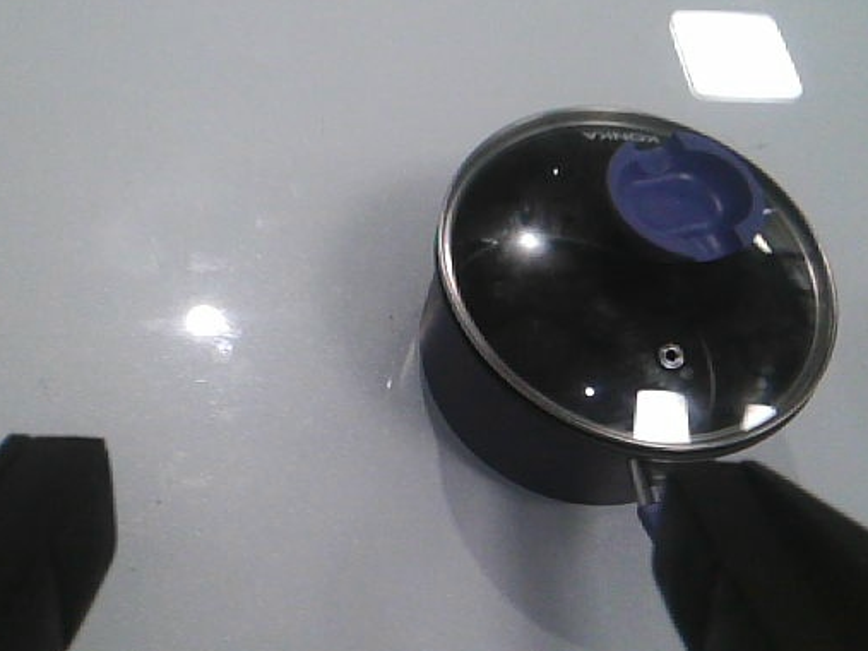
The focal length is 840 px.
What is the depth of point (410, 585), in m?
0.372
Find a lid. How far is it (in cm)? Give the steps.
Position in the image: (629, 271)
Edges: (453, 187), (820, 371)
Size in pixels = sqrt((820 - 453)^2 + (371 - 187)^2) = 411 px
Real size: about 17.3 cm
Distance = focal length * real size / size in pixels = 840 * 17.3 / 411 = 35.4 cm
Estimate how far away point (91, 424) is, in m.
0.390
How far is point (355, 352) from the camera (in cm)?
42.7
